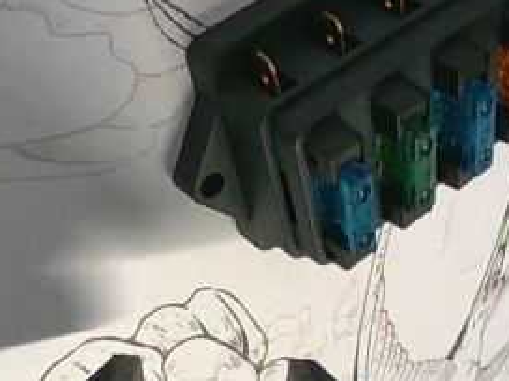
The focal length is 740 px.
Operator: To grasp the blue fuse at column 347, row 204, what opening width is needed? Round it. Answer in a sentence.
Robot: Width-wise, the blue fuse at column 347, row 204 comes in at 1 centimeter.
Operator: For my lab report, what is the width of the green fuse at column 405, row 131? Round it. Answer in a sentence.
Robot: In reality, the green fuse at column 405, row 131 is 1 centimeter wide.
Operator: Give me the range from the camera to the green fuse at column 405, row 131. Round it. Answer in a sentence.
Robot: Seen from the camera, the green fuse at column 405, row 131 lies at a depth of 13 centimeters.
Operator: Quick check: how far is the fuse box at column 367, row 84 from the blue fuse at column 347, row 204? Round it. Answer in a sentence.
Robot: A straight line from the fuse box at column 367, row 84 to the blue fuse at column 347, row 204 would be 2 centimeters long.
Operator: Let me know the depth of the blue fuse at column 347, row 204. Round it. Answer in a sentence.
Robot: The z-distance from the camera to the blue fuse at column 347, row 204 is 13 centimeters.
